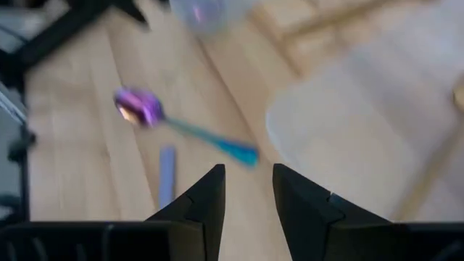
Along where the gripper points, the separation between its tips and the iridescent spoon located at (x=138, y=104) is 188 millimeters.
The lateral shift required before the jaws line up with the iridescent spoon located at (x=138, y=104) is 125 millimeters to the left.
